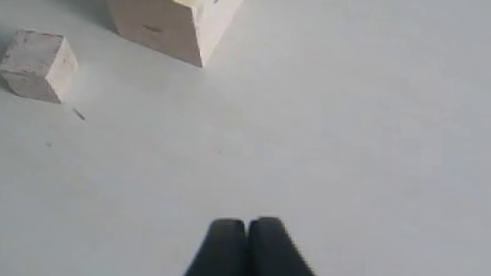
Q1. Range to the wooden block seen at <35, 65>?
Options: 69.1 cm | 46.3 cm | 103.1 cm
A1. 46.3 cm

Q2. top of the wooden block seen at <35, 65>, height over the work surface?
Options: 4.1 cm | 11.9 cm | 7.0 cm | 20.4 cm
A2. 4.1 cm

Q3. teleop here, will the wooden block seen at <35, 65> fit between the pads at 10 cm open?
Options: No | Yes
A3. Yes

